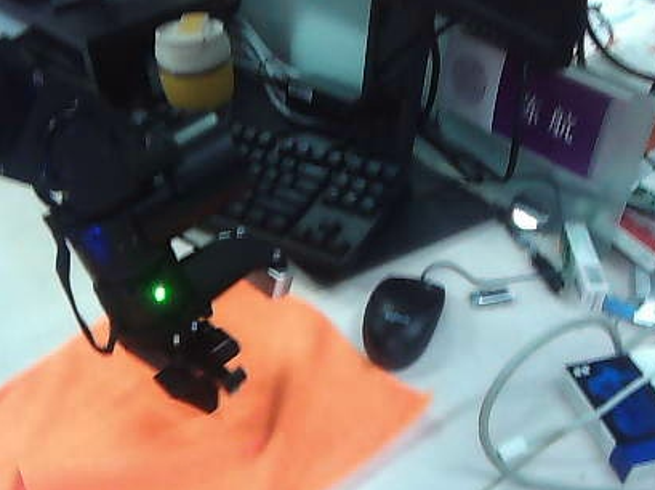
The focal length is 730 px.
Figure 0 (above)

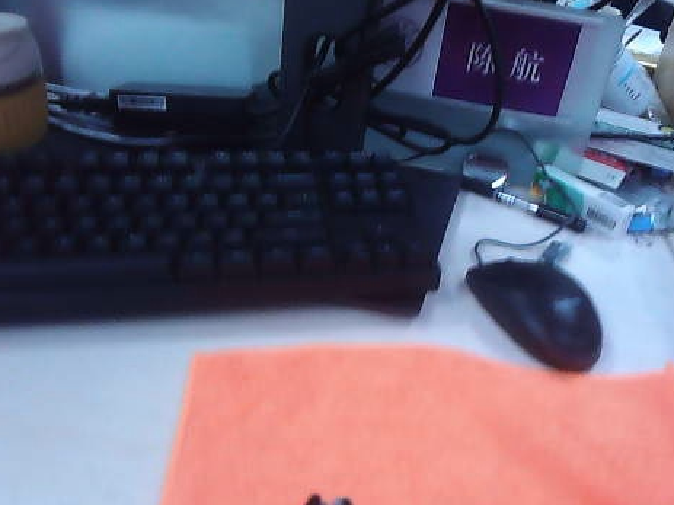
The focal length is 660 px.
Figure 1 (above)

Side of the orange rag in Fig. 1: right.
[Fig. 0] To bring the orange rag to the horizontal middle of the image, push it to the right.
